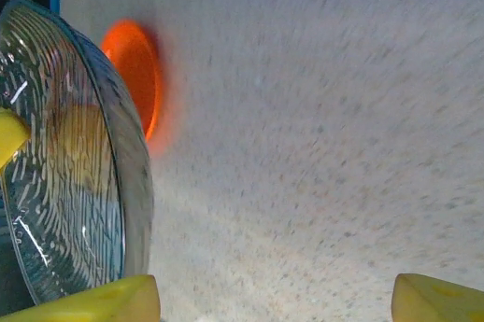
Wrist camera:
For alignment with the orange plate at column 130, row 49, is a rightward move of the end effector required? Format: JSON
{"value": false}

Checking: how far is the orange plate from my camera right now, in mm? Format: JSON
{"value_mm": 414}

